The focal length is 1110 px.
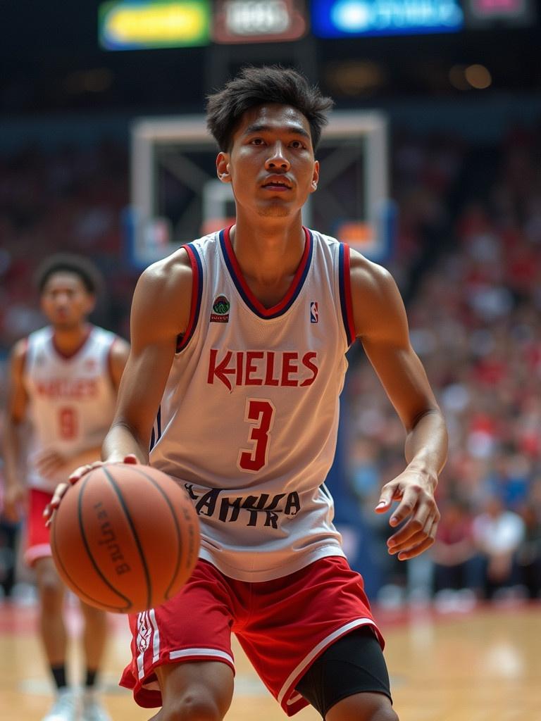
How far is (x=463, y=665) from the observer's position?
7.17 metres

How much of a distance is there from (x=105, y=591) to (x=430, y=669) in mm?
4735

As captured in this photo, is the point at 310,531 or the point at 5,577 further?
the point at 5,577

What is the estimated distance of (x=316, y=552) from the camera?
10.3 feet

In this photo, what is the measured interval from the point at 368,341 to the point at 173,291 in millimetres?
593

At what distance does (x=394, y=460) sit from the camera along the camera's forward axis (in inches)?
496

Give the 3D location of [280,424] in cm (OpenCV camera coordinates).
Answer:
(3, 18, 315)

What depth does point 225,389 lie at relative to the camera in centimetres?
312

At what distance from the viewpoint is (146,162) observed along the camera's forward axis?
10.4m

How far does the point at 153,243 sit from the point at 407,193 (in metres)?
8.14

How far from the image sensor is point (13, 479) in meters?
5.85

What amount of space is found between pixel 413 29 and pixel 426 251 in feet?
17.3

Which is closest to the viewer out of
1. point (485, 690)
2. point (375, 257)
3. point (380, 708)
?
point (380, 708)

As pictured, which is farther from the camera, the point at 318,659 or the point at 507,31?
the point at 507,31

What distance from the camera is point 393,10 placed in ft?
40.2

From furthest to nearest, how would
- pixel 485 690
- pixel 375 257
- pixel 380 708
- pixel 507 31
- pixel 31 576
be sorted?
pixel 507 31 > pixel 31 576 > pixel 375 257 > pixel 485 690 > pixel 380 708

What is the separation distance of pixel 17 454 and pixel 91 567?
3480mm

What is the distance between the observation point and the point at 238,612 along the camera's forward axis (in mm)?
3045

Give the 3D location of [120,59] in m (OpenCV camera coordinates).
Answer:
(-2.65, -5.33, 19.58)

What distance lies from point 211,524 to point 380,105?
54.2ft

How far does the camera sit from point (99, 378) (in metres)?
5.82

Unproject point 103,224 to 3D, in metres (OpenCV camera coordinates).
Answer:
(-2.71, -2.21, 18.02)

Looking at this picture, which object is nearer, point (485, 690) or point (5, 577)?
point (485, 690)
